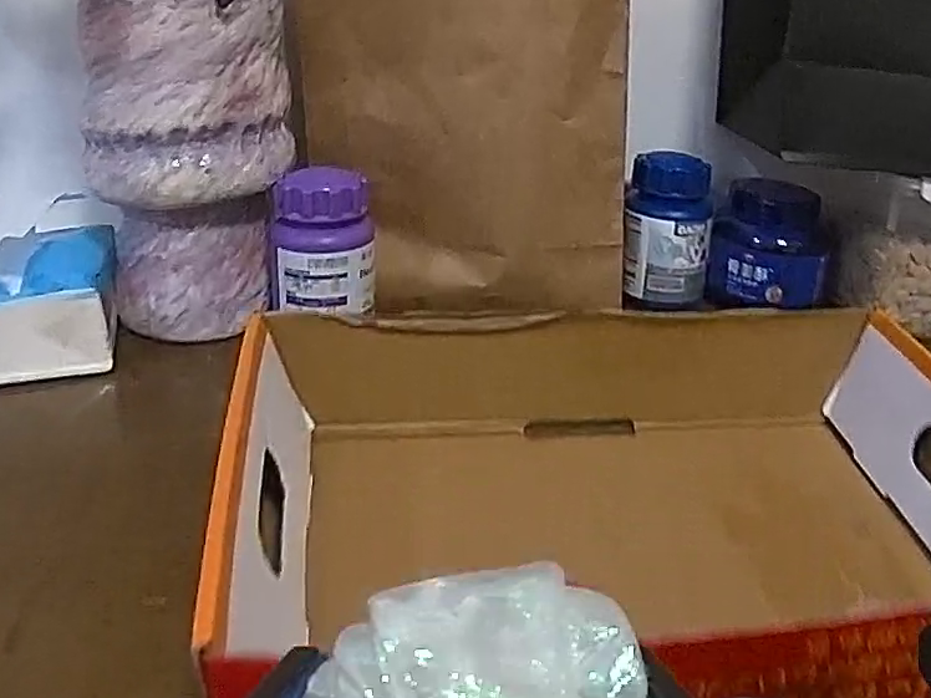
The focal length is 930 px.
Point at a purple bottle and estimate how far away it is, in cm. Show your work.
Position in the image: (322, 235)
Edges: (270, 240), (374, 240)
Size in the image = 374 - 270 = 104 px
True size ~ 6.1 cm
Depth = focal length * true size / size in the image = 930 * 6.1 / 104 = 54.5 cm
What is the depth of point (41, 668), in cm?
32.5
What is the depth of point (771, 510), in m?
0.43
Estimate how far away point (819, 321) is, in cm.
46.8
